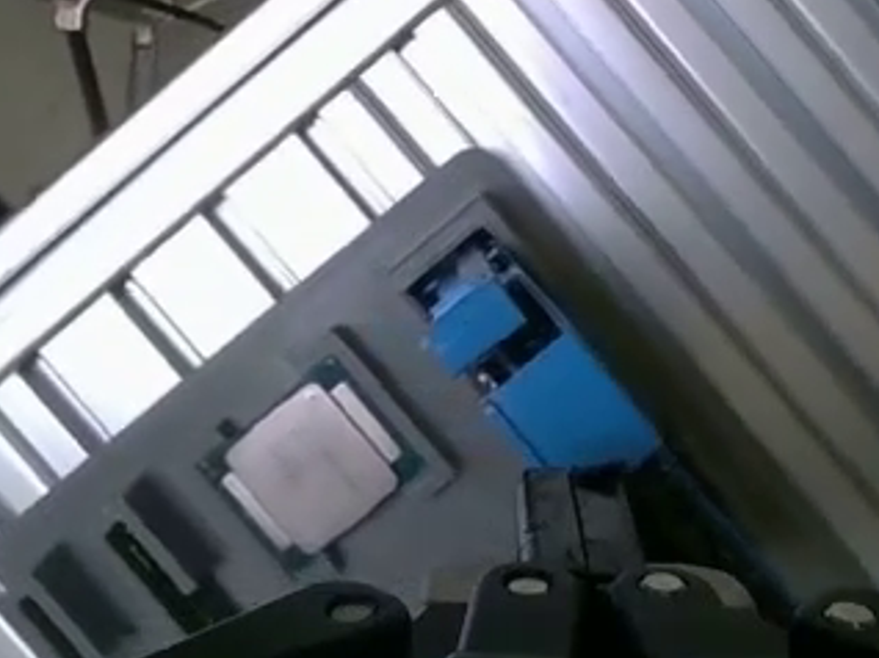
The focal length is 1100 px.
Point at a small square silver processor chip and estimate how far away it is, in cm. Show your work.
Location: (319, 465)
Edge pixels: (255, 519), (373, 415)
Size in pixels = √((373 − 255)² + (519 − 415)²) = 157 px
Real size ≈ 4.9 cm
Depth = focal length × real size / size in pixels = 1100 × 4.9 / 157 = 34.3 cm
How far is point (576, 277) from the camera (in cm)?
34.8
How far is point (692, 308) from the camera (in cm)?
34.9
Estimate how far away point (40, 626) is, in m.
0.32
